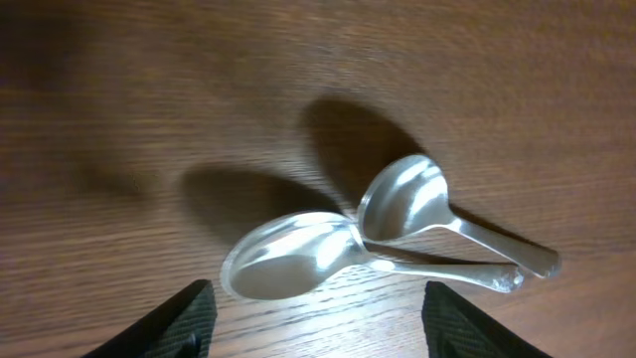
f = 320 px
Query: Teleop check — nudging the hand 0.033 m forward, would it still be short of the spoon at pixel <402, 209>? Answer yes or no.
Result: Yes.
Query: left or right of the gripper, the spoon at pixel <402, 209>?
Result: Right.
